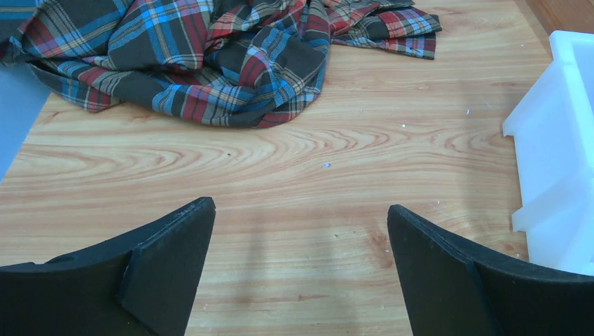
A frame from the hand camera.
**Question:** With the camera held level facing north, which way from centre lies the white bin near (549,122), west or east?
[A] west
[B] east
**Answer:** B

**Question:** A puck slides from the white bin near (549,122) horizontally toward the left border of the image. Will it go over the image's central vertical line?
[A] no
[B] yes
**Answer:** B

